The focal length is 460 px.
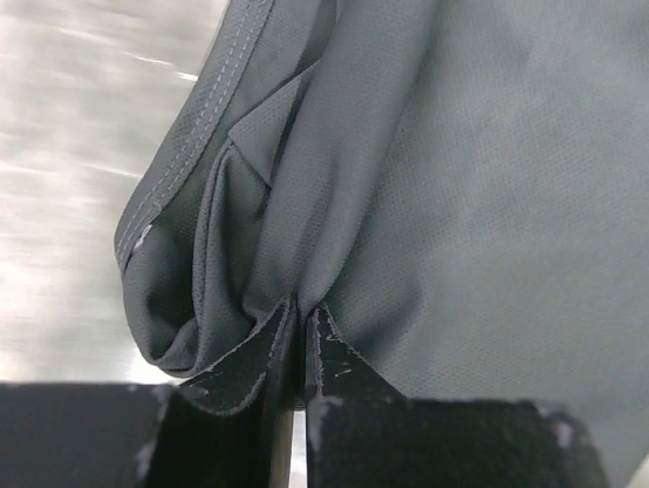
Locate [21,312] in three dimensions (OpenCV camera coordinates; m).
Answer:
(-0.100, 0.023, 0.149)

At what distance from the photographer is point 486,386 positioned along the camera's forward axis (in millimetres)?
170

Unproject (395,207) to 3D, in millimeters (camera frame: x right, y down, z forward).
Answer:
(24, -12, 156)

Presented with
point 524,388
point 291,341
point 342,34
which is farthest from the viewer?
point 524,388

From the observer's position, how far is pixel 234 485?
0.053 m

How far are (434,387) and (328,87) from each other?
0.109 metres

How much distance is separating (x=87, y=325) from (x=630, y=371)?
0.681 ft

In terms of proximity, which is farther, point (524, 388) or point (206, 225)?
point (524, 388)

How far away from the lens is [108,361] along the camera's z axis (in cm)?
15.6

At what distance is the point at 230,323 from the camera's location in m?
0.145

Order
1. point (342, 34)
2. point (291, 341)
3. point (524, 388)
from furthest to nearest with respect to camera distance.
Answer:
point (524, 388) > point (342, 34) > point (291, 341)

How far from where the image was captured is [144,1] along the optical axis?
145mm

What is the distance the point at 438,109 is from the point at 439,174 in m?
0.022

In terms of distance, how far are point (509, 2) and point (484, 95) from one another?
3.2 centimetres

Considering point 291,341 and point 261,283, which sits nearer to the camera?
point 291,341

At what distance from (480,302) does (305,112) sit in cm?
9.1

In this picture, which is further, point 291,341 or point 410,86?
point 410,86

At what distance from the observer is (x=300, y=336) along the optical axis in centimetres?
11.3

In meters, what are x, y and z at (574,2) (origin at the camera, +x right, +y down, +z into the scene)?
(0.088, -0.085, 0.162)

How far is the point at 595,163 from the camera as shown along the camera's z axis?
0.558ft

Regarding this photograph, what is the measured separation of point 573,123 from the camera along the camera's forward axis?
16.7 cm

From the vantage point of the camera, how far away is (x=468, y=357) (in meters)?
0.167

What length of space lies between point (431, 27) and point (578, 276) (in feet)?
0.348
